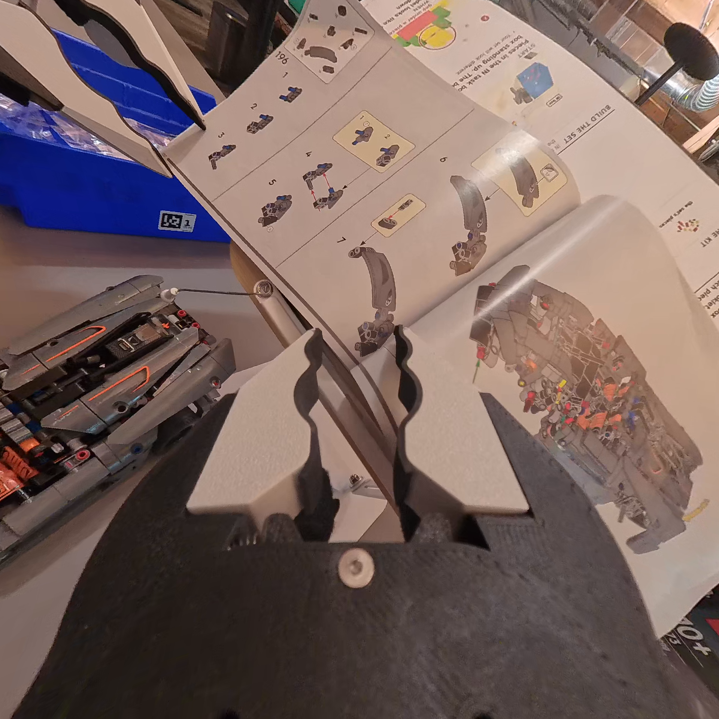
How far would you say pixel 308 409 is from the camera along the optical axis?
0.103 metres

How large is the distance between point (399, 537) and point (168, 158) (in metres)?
0.435

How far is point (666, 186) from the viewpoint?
211mm

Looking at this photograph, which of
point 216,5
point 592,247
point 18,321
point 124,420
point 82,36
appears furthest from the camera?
point 216,5

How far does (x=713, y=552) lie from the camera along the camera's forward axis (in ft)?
0.610

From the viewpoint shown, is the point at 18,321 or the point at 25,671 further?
the point at 18,321

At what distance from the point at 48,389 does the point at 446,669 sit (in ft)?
0.860

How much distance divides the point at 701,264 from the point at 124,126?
0.394m

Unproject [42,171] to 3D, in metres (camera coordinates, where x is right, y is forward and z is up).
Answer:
(-0.282, 0.268, 0.167)

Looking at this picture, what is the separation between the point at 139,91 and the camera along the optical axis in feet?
1.329

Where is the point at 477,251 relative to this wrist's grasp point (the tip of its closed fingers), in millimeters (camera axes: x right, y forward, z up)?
(73, 35, 53)

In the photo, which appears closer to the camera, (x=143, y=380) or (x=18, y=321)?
(x=143, y=380)

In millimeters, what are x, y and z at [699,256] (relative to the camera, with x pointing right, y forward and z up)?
(229, 203, 69)

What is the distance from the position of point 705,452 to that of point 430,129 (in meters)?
0.265

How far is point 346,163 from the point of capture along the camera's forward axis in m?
0.213

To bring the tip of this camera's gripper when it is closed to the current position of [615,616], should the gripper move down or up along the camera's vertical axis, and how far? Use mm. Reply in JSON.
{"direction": "down", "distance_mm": 55}

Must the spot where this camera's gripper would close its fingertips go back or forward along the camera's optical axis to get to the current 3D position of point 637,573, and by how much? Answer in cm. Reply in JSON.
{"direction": "forward", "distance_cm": 2.4}

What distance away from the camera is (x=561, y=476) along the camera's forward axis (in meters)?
0.069

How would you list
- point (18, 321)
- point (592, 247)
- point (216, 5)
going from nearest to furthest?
point (592, 247) < point (18, 321) < point (216, 5)

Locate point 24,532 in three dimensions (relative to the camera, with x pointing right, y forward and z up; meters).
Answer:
(-0.194, 0.175, -0.100)

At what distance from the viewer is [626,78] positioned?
4148 millimetres

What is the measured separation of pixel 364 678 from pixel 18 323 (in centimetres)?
37.7

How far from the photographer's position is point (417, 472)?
7.0 centimetres

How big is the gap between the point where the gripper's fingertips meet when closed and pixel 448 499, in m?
0.100

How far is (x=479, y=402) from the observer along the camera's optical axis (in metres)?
0.089

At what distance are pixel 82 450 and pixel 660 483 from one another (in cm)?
35.6

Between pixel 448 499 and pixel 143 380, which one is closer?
pixel 448 499
